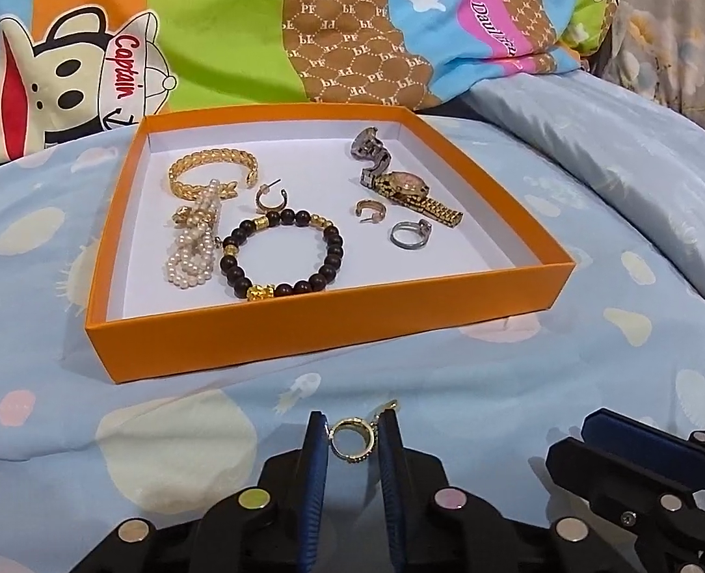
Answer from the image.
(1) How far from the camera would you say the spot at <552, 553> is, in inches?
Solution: I'd estimate 2.2 inches.
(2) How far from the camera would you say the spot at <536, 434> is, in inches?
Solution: I'd estimate 5.4 inches.
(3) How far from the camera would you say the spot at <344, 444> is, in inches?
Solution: I'd estimate 5.0 inches.
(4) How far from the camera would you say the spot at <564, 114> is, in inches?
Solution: I'd estimate 15.2 inches.
